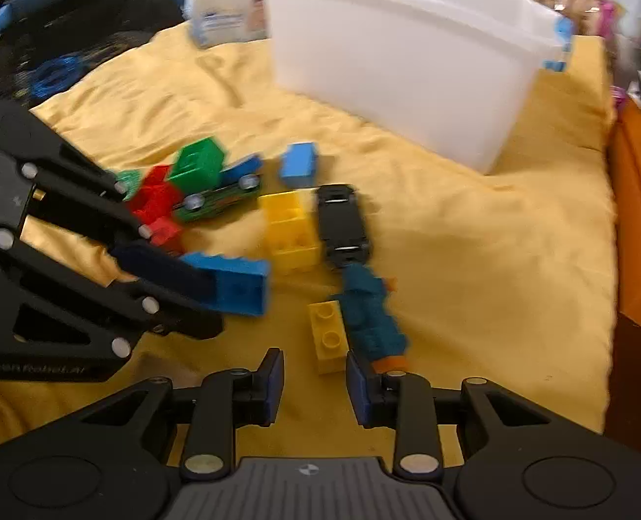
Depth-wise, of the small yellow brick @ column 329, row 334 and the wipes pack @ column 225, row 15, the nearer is the small yellow brick.
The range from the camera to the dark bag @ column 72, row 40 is twenty-nine inches.
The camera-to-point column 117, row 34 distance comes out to thirty-one inches.
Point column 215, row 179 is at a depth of nine inches.
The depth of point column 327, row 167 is eleven inches.
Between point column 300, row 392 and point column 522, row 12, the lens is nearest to point column 300, row 392.
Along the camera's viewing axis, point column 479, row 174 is eleven inches out.
